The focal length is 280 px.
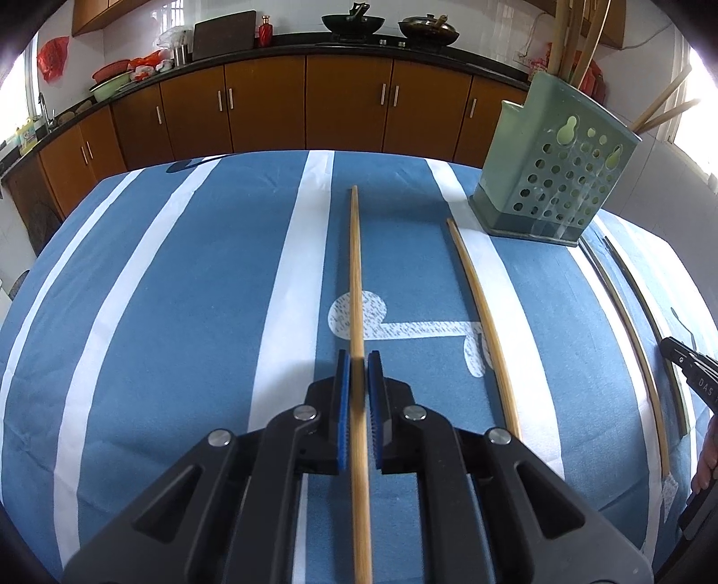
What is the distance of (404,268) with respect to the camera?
181 mm

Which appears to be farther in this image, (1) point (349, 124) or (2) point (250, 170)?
(1) point (349, 124)

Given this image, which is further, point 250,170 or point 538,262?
point 250,170

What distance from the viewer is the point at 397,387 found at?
0.092 metres

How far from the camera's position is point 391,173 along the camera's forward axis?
26.6cm

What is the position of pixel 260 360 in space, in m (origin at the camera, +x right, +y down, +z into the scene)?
(-0.049, 0.034, 0.131)

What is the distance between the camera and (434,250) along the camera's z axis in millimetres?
195

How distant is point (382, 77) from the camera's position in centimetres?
96.6

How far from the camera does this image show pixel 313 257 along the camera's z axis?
7.09 inches

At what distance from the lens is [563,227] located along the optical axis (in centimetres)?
21.0

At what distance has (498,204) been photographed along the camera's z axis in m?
0.202

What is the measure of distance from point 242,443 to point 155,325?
0.387 feet

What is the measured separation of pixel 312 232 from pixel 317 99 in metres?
1.212

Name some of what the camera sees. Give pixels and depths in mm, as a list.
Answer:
- bamboo chopstick [356, 270]: 169 mm
- blue striped cloth [202, 292]: 154 mm
- green perforated holder [557, 180]: 169 mm

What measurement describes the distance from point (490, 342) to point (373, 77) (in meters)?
1.292

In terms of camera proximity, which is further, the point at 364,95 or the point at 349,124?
the point at 349,124

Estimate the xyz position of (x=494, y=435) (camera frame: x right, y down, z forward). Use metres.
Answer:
(0.037, 0.039, 0.062)

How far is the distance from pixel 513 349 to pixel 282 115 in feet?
4.493
